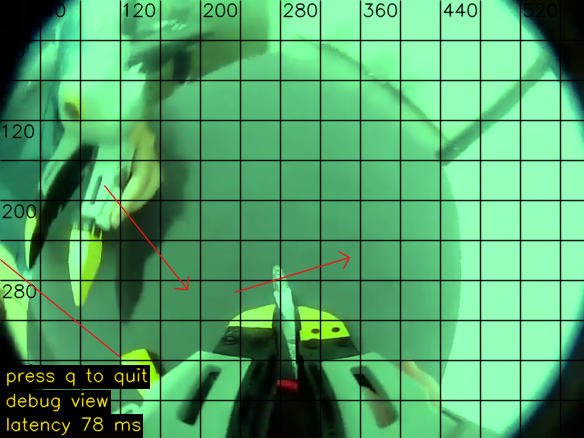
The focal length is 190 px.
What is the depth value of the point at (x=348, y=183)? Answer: ~263 millimeters.
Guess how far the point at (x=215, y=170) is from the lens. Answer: ~202 millimeters.
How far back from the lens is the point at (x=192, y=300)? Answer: ~144 millimeters.
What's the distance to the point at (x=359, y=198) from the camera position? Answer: ~260 millimeters.
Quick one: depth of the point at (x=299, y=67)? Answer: ~399 millimeters.
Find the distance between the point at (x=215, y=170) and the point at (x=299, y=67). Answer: ~415 millimeters.
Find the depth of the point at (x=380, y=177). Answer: ~300 millimeters.
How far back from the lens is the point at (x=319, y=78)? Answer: ~400 millimeters.
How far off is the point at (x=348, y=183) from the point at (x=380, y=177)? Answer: ~85 millimeters.
